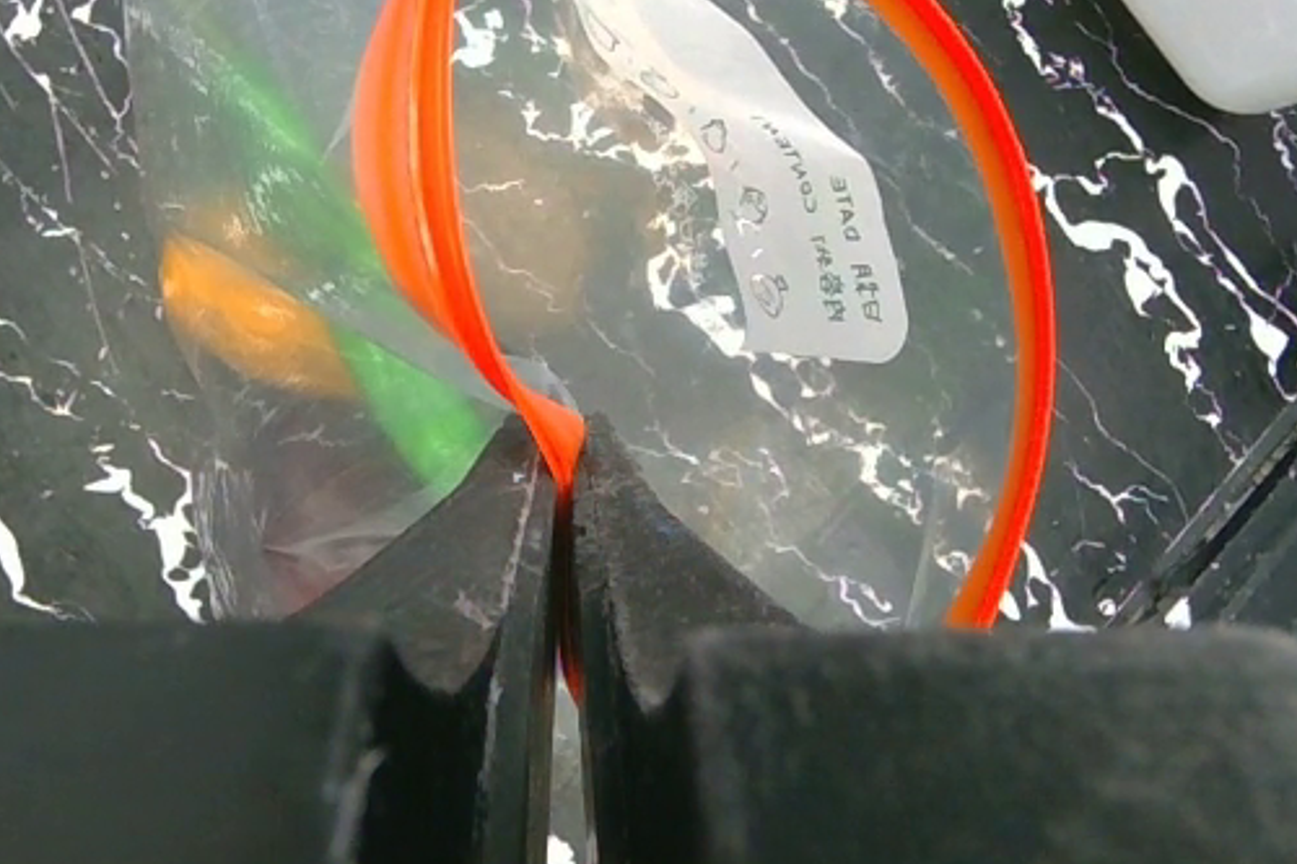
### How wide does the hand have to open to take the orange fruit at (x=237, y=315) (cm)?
3 centimeters

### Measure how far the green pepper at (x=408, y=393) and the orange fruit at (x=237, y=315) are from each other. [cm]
6 centimeters

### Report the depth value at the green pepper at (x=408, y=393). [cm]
34 centimeters

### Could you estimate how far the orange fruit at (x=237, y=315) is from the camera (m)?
0.36 meters

